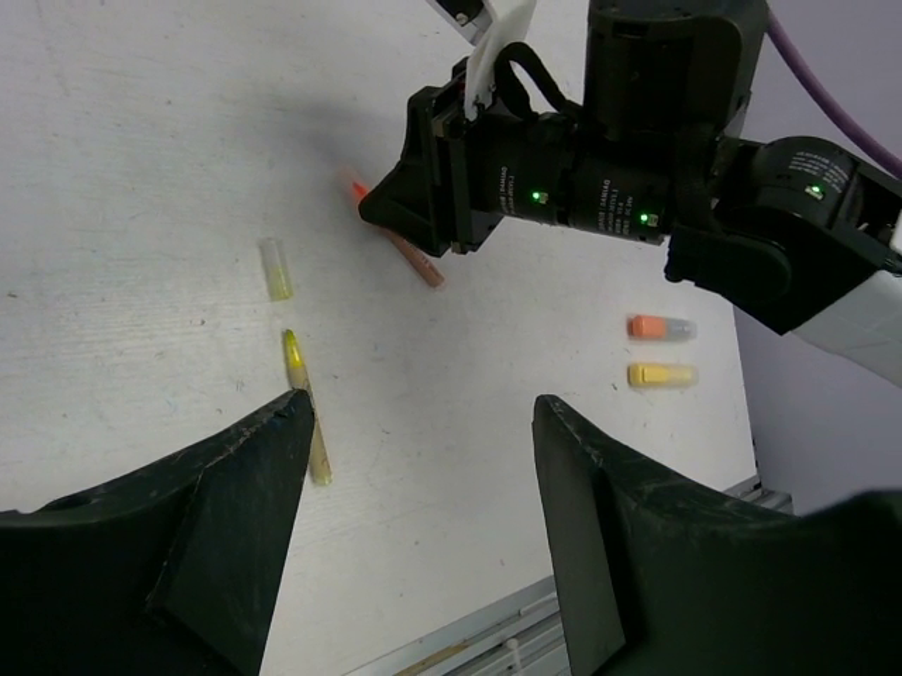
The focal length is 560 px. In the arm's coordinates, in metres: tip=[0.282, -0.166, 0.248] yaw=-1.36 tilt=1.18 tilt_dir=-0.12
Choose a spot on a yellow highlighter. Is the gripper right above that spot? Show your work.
Yellow highlighter: pixel (320, 472)
Spot straight below the gripper: (195, 424)
Error right in the image ≈ 0.080 m
Error up in the image ≈ -0.030 m
Image right, in the arm's axes = (cos(yaw), sin(yaw)) = (cos(-1.36), sin(-1.36)) = (0.209, -0.978)
Image up, in the arm's axes = (-sin(yaw), cos(yaw)) = (0.978, 0.209)
Move = error right × image right + error up × image up = 0.080 × (0.209, -0.978) + (-0.030) × (0.978, 0.209) = (-0.013, -0.085) m
Target = tip + move = (0.282, -0.166) + (-0.013, -0.085) = (0.269, -0.251) m
Length of the move = √((-0.013)² + (-0.085)²) = 0.086 m
Lined up (within 0.02 m)? 0.086 ≥ 0.02, so no
